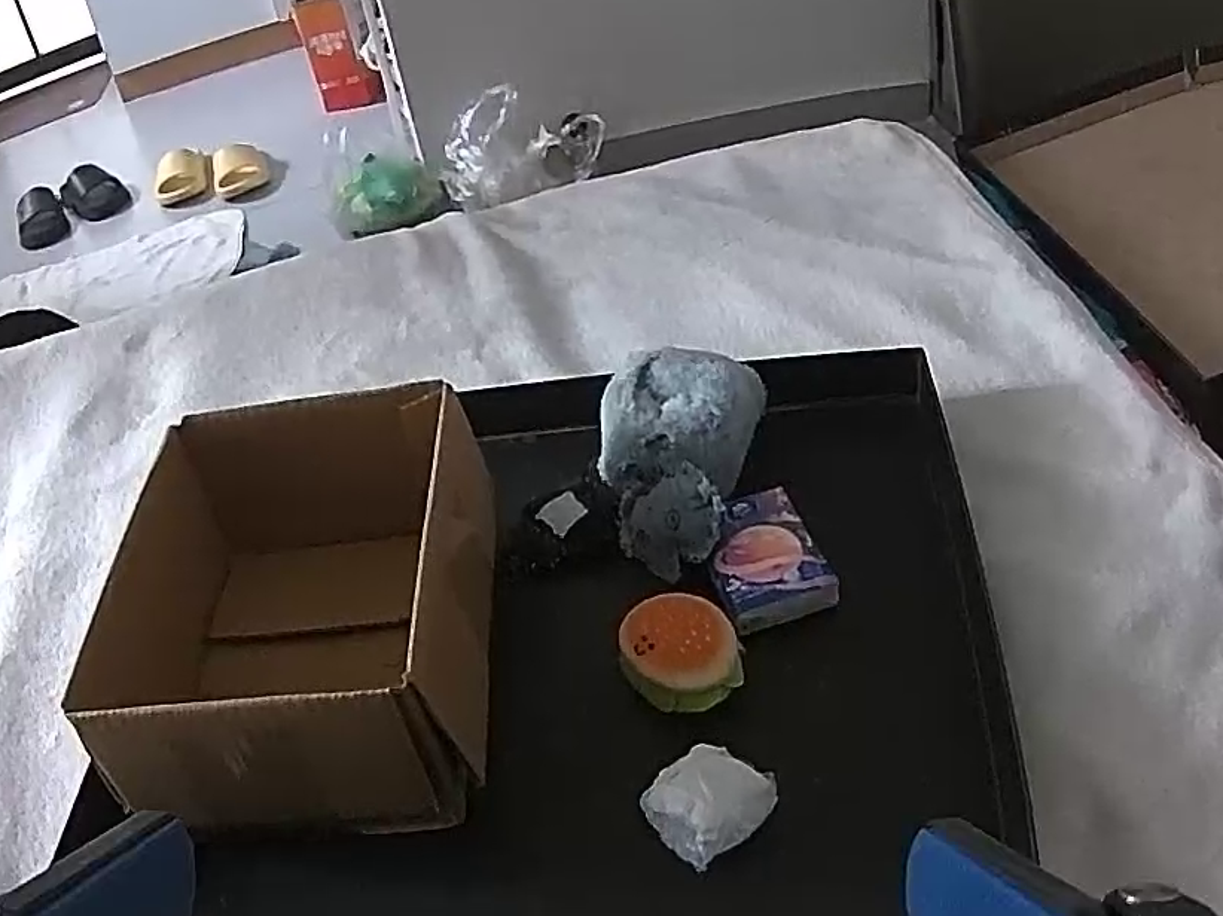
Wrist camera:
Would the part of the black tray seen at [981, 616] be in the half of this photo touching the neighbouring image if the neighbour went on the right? Yes.
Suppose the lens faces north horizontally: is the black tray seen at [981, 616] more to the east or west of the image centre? East.
